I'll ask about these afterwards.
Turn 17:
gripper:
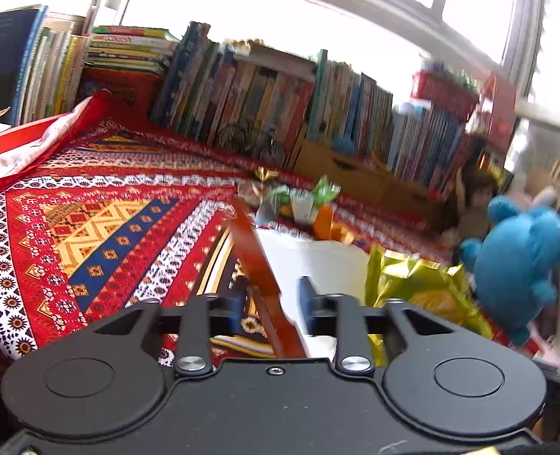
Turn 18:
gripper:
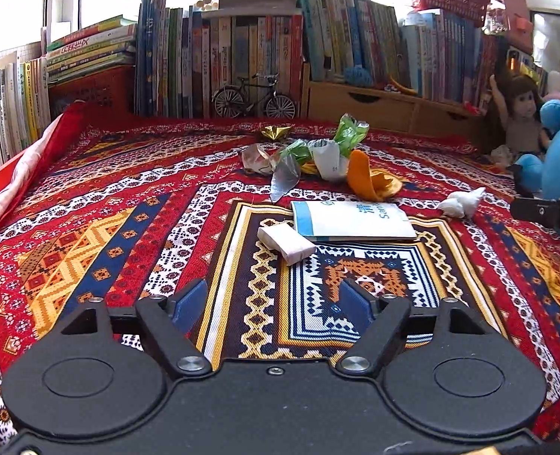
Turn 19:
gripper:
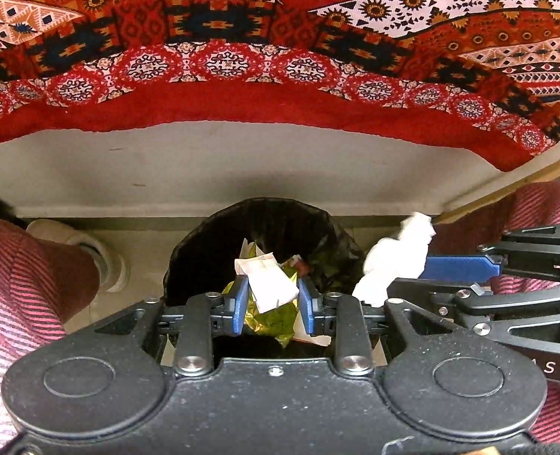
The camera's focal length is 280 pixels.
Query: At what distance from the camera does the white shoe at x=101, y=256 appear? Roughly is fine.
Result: 18 inches
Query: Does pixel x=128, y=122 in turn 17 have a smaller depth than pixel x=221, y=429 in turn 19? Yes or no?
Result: No
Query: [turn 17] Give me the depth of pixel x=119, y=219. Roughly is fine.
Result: 11 inches
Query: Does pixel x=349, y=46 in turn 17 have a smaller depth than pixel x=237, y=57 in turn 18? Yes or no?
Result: No
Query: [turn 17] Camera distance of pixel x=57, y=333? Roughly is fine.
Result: 5 inches
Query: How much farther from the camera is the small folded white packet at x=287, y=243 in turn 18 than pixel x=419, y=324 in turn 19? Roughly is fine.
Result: 5 inches
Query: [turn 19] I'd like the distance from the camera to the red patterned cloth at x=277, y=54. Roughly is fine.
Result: 6 inches
